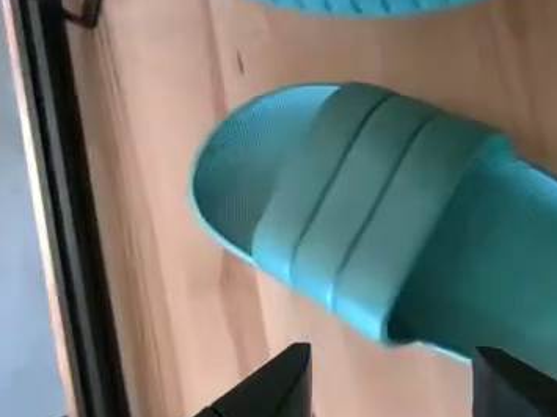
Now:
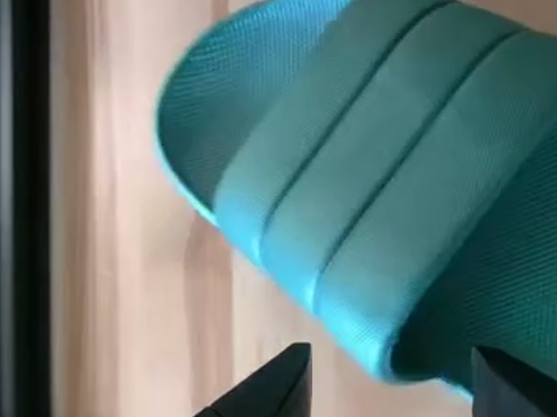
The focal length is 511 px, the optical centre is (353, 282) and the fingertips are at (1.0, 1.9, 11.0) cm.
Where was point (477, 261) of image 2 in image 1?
[431, 259]
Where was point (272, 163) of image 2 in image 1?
[290, 217]
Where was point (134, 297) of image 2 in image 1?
[183, 316]
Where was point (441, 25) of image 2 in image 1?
[387, 115]
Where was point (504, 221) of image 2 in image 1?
[445, 232]
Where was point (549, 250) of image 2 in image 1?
[477, 246]
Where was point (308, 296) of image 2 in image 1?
[327, 298]
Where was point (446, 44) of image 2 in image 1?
[391, 129]
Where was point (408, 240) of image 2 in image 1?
[387, 256]
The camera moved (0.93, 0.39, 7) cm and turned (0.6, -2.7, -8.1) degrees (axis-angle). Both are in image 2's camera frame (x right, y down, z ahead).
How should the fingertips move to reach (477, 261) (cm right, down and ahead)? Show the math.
In image 1: (431, 259)
Lens distortion: small
With the camera's turn undone = (431, 259) rotated by (-0.6, 2.7, 8.1) degrees = (458, 277)
Disparity in x = 458 - 477 = -19 px
Pixels from centre = 458 - 353 = 105 px
Depth = (focal length · move right - pixels from centre · move ahead) / disparity = (511 · 0.93 - 105 · 7) / (-19) = (475.23 - 735) / (-19) = -259.77 / (-19) = 13.7 cm
Right of the camera = (x - centre x) · depth / focal length = (477 - 353) · 13.7 / 511 = 3.3 cm
Down from the camera = (y - centre y) · depth / focal length = (261 - 282) · 13.7 / 511 = -0.6 cm
Offset = (right, down, depth) - fingertips = (3.3, -0.6, 13.7) - (1.0, 1.9, 11.0) = (2.3, -2.5, 2.7) cm
Would closing now pinch that exact spot? no
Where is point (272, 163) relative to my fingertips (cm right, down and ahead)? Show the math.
In image 1: (290, 217)
Lens distortion: small
With the camera's turn undone = (290, 217) rotated by (-0.6, 2.7, 8.1) degrees = (324, 216)
Disparity in y = 216 - 163 = 53 px
Pixels from centre = 216 - 282 = -66 px
Depth = (focal length · move down - pixels from centre · move ahead) / disparity = (511 · 0.39 - (-66) · 7) / 53 = (199.29 - (-462)) / 53 = 661.29 / 53 = 12.5 cm
Right of the camera = (x - centre x) · depth / focal length = (272 - 353) · 12.5 / 511 = -2.0 cm
Down from the camera = (y - centre y) · depth / focal length = (163 - 282) · 12.5 / 511 = -2.9 cm
Offset = (right, down, depth) - fingertips = (-2.0, -2.9, 12.5) - (1.0, 1.9, 11.0) = (-3.0, -4.8, 1.5) cm
Would closing now pinch that exact spot? no
